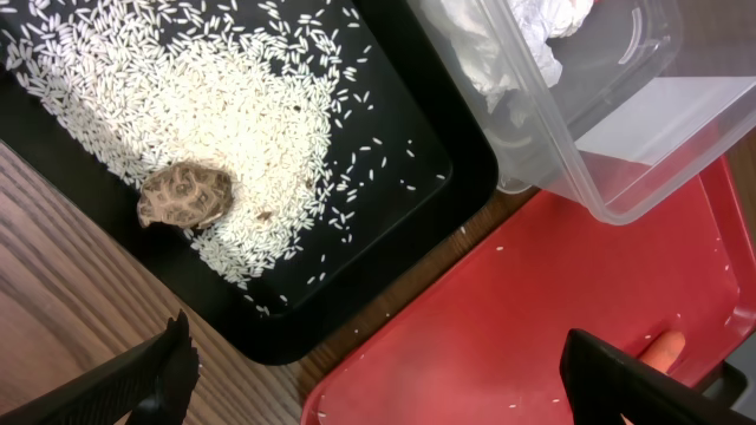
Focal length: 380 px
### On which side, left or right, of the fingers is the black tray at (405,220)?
Right, judging by the image.

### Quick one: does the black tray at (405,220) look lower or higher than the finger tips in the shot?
In the shot, the black tray at (405,220) appears higher than the finger tips.

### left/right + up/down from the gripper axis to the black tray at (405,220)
Go 1.9 centimeters to the right and 4.8 centimeters down.

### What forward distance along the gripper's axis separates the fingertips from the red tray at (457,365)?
Close to 15.5 centimeters.

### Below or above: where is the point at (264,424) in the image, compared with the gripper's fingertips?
In the image, the point at (264,424) is below the gripper's fingertips.

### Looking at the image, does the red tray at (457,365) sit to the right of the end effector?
Yes.

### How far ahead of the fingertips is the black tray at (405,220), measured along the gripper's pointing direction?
Something like 16.6 centimeters.

